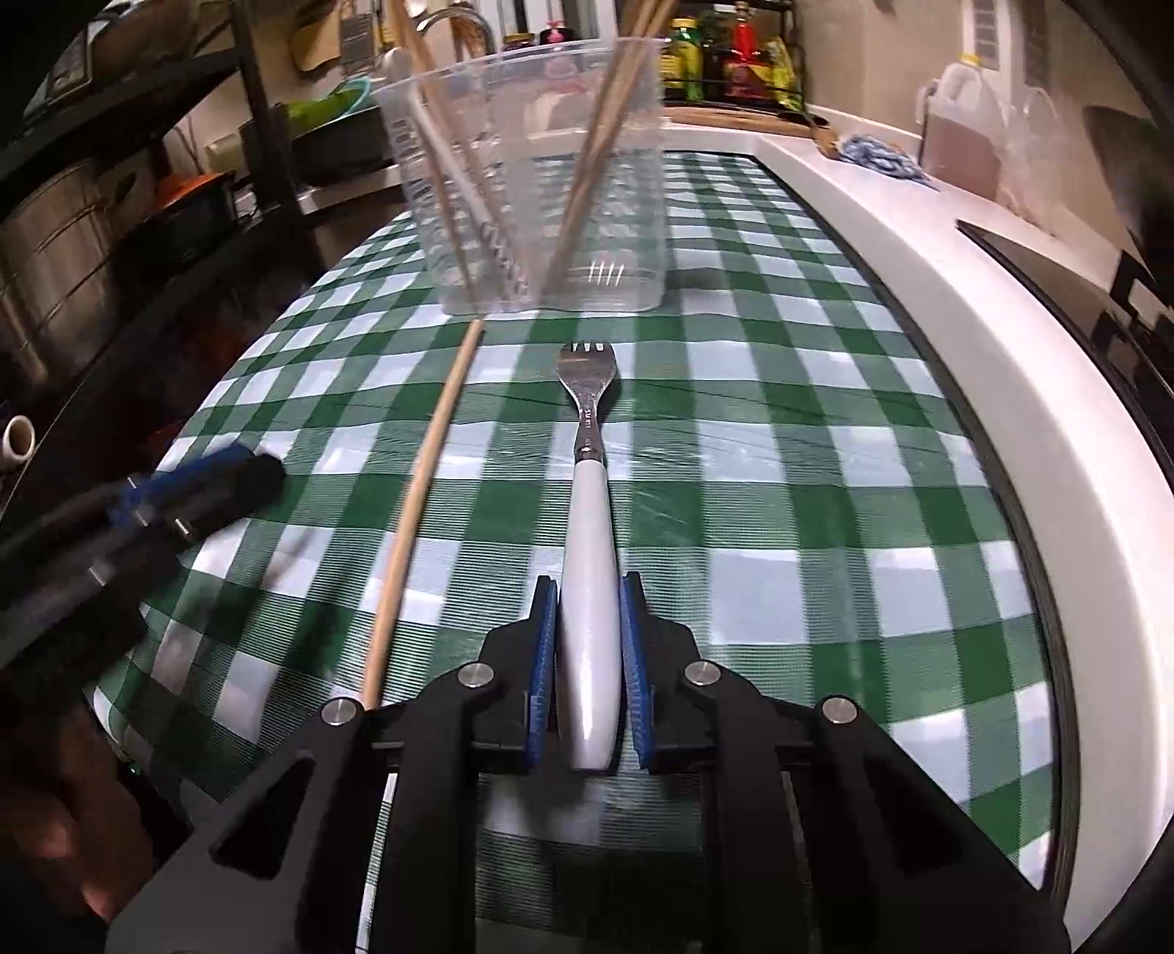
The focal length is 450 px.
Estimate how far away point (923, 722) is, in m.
0.092
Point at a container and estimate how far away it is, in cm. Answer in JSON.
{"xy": [523, 107], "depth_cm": 15.7}
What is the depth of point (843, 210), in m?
0.260
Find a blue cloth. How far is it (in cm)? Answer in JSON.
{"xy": [866, 150], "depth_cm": 33.7}
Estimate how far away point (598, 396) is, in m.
0.181
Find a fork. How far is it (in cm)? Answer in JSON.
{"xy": [588, 634], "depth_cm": 11.1}
